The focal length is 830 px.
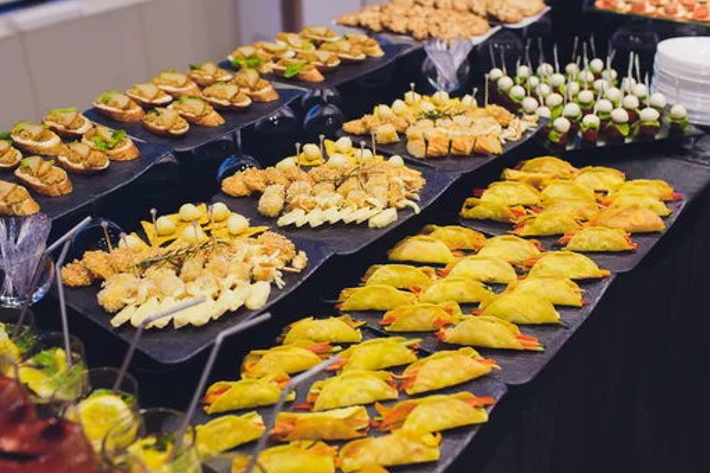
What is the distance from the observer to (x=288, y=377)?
1.90 meters

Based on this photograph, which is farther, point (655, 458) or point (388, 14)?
point (388, 14)

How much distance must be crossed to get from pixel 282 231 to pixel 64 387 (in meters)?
0.91

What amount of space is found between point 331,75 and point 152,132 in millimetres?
905

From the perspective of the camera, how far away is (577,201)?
2645mm

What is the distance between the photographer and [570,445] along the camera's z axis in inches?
89.1

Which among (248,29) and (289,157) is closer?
(289,157)

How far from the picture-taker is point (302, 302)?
2.18m

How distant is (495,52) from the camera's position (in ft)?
12.8

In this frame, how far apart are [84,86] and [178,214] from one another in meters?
3.88

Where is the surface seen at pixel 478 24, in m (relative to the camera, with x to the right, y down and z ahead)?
(0.60, -1.03, 4.03)

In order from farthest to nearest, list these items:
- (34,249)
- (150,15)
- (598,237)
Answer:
(150,15), (598,237), (34,249)

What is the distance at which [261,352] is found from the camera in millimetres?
1967

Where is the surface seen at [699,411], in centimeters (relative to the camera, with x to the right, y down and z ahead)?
(126, 64, 307)

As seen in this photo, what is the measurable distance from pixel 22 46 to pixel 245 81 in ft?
9.83

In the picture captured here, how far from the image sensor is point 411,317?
206 centimetres

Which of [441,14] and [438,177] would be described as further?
[441,14]

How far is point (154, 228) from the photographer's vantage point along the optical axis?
2369 millimetres

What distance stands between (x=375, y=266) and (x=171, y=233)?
60cm

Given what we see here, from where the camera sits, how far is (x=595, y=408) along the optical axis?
7.67ft

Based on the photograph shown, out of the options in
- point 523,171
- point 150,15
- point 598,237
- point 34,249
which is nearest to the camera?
point 34,249

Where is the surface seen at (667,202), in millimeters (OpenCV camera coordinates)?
(1010, -110, 2692)

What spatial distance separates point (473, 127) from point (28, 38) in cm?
373
